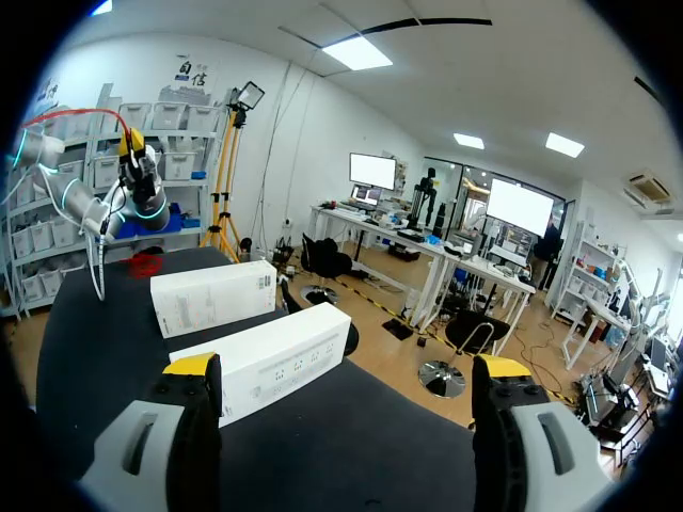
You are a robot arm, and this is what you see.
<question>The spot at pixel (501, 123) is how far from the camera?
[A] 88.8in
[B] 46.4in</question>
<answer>[A] 88.8in</answer>
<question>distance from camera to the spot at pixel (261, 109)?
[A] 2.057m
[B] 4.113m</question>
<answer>[A] 2.057m</answer>
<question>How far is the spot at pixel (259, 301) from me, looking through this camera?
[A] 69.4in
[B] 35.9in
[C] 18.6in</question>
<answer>[C] 18.6in</answer>
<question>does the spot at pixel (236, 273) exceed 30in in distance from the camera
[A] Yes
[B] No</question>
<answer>[B] No</answer>
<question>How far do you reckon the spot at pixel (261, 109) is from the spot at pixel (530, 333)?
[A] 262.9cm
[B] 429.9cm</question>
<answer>[B] 429.9cm</answer>
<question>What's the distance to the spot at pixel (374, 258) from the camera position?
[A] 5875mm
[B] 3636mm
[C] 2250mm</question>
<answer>[B] 3636mm</answer>
